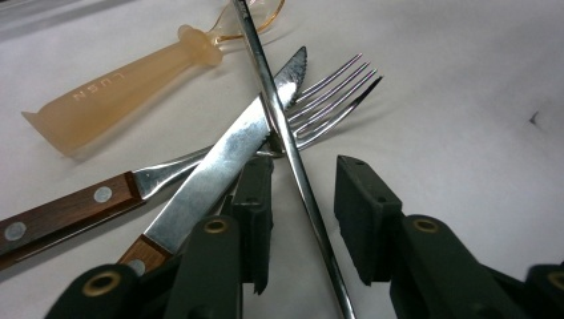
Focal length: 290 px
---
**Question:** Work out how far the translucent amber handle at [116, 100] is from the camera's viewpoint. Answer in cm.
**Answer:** about 11.4 cm

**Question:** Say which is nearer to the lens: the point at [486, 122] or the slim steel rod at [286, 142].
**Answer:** the slim steel rod at [286, 142]

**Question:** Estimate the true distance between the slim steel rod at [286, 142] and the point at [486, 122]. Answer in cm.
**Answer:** about 10.1 cm

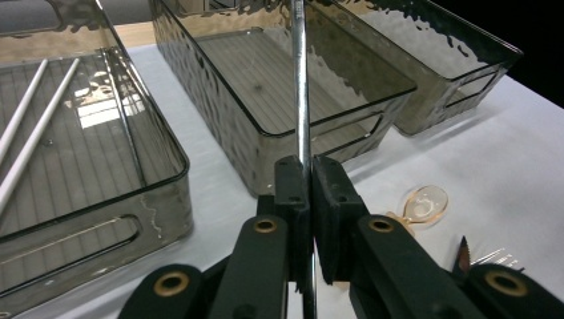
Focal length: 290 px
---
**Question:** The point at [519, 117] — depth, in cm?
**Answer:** about 37.9 cm

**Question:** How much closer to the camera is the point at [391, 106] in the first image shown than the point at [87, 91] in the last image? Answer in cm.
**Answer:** 14.1 cm

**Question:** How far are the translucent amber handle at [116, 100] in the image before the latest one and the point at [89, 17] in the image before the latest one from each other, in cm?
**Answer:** about 7.0 cm

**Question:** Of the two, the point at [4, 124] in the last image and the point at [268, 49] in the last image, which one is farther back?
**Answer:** the point at [268, 49] in the last image

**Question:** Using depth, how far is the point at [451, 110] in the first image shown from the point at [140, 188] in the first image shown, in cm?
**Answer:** about 14.4 cm

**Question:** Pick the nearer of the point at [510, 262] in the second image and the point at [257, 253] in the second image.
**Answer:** the point at [257, 253] in the second image

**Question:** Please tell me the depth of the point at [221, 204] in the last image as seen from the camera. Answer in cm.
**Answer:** about 22.9 cm

